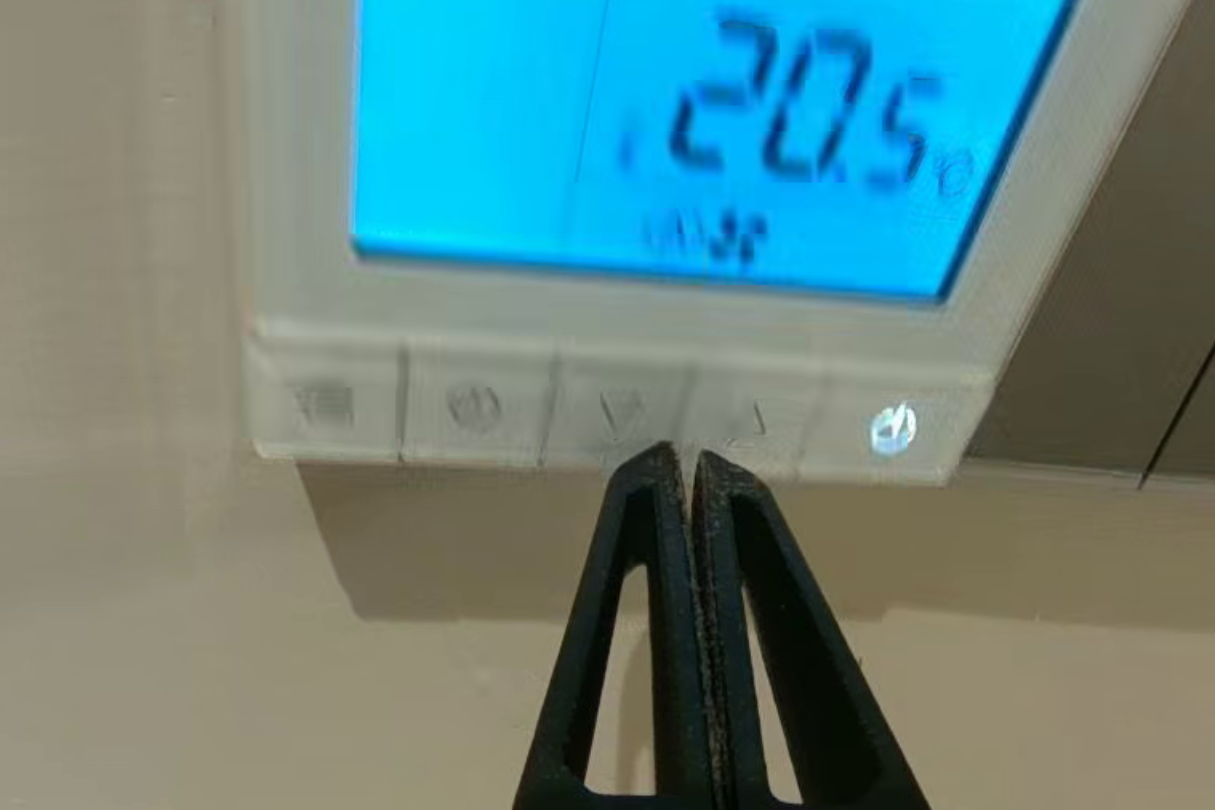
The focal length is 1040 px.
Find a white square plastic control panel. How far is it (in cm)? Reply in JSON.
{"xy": [290, 167], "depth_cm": 9.9}
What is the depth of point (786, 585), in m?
0.110
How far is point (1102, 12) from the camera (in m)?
0.101
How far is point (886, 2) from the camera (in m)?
0.098
